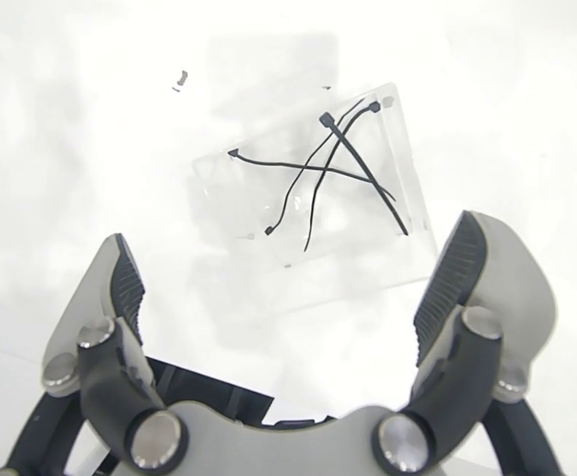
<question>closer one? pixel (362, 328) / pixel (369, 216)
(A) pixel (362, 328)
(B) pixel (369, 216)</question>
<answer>(B) pixel (369, 216)</answer>
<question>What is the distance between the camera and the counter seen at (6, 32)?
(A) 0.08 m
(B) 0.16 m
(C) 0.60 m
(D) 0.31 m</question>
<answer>(B) 0.16 m</answer>
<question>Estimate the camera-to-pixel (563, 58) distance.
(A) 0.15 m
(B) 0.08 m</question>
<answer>(A) 0.15 m</answer>
